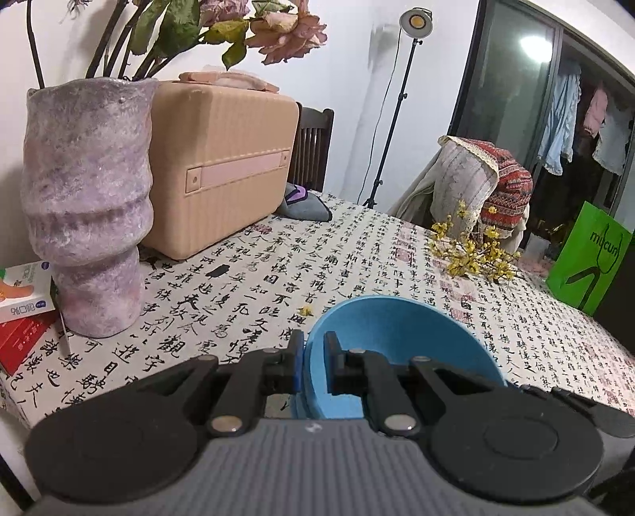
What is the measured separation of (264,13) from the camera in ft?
0.615

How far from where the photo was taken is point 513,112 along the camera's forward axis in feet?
5.150

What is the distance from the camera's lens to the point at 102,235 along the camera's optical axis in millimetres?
196

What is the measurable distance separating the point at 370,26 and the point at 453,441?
74.32 inches

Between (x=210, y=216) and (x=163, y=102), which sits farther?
(x=210, y=216)

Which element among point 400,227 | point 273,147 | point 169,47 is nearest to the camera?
point 169,47

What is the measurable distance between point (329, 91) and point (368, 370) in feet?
4.312

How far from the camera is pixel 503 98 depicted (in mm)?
1554

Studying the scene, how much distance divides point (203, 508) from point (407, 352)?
0.676 ft

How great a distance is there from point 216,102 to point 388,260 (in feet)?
1.322

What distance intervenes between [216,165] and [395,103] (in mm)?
1614

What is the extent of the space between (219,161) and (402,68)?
5.458 feet

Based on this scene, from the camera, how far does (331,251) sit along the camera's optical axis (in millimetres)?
523

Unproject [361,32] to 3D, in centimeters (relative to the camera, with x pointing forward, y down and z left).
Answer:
(120.6, -122.5, -24.7)

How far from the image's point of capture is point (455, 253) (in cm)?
63.4

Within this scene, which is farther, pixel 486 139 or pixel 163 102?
pixel 486 139

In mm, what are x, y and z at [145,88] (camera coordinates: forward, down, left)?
(176, -139, 134)

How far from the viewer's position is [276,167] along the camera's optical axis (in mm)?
513

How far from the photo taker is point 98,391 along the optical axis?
19.6cm

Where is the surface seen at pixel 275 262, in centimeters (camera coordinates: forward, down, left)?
(44.8, -0.2, 6.0)

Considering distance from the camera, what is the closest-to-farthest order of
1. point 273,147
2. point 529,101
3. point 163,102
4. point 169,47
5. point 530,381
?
1. point 169,47
2. point 163,102
3. point 530,381
4. point 273,147
5. point 529,101

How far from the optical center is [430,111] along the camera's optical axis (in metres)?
1.633

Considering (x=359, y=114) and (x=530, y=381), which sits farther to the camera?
(x=359, y=114)
